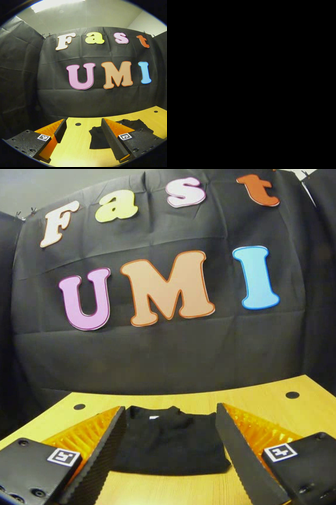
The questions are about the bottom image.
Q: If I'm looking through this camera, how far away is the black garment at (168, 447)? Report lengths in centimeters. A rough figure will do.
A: 45
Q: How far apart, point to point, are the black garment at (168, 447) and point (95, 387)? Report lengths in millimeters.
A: 578
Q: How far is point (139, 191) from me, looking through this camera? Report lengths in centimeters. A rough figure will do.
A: 72
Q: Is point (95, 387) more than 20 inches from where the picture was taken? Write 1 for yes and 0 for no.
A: 1
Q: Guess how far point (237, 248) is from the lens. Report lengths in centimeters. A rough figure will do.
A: 71
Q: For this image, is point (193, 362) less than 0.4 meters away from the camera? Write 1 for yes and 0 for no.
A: 0
